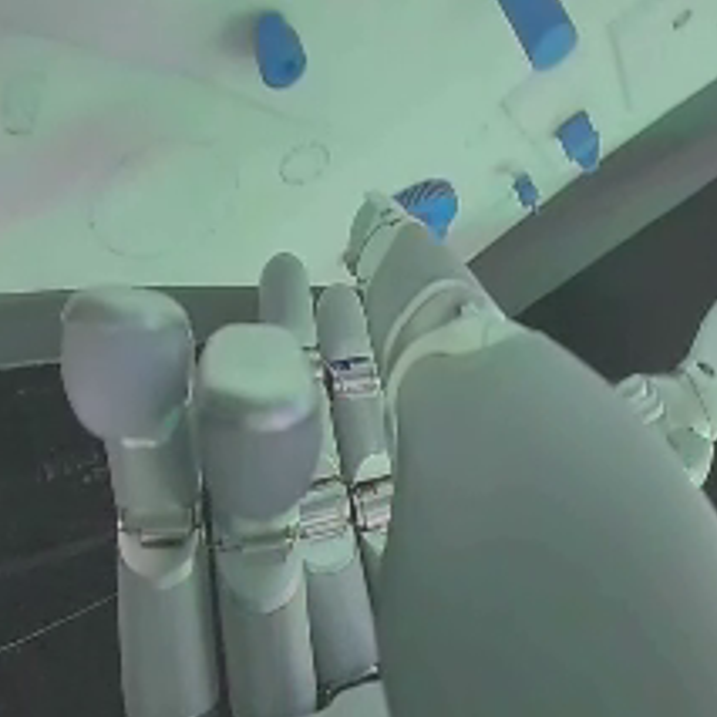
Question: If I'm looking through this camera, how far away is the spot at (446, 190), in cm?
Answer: About 27.3 cm.

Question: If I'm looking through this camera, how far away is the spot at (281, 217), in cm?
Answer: About 23.8 cm.

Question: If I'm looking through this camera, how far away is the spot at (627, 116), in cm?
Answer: About 27.9 cm.

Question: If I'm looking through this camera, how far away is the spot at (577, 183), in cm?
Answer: About 37.4 cm.

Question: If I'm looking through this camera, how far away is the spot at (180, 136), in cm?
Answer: About 16.4 cm.

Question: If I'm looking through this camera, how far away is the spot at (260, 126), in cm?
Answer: About 17.6 cm.

